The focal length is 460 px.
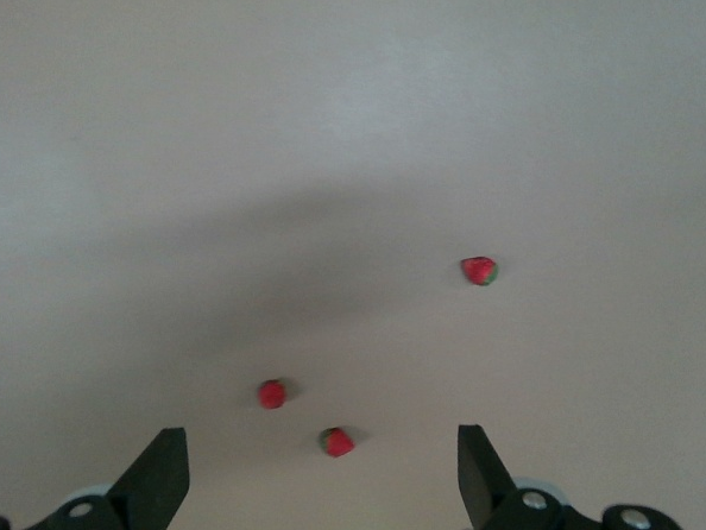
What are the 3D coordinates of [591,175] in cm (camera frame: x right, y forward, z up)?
(25.7, 49.3, 9.7)

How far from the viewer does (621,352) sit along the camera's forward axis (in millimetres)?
547

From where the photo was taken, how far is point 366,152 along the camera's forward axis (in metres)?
0.484

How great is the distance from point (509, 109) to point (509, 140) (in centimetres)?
3.1

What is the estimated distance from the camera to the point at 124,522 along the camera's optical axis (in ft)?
0.367

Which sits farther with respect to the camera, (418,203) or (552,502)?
(418,203)

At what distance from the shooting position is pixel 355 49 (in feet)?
1.502

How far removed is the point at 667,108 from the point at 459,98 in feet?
0.718

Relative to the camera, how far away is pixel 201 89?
1.524ft

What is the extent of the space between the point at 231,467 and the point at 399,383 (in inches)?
9.49

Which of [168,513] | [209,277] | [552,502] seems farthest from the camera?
[209,277]

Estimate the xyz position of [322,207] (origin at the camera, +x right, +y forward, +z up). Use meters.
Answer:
(-0.033, 0.497, 0.062)

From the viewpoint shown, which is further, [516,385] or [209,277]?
[516,385]

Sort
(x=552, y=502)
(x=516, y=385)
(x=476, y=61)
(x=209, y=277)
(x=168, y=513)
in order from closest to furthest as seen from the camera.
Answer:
1. (x=552, y=502)
2. (x=168, y=513)
3. (x=476, y=61)
4. (x=209, y=277)
5. (x=516, y=385)

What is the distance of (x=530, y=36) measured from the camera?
0.456 m

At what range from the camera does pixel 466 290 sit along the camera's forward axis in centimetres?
52.5

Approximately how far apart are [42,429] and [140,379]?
14.5 cm

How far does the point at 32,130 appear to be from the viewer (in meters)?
0.471

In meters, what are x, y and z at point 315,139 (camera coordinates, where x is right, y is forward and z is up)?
(-0.039, 0.479, 0.131)

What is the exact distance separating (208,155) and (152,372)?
0.265 metres

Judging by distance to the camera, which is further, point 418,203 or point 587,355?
point 587,355

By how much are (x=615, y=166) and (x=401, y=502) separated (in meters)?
0.482

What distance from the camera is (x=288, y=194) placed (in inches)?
19.41
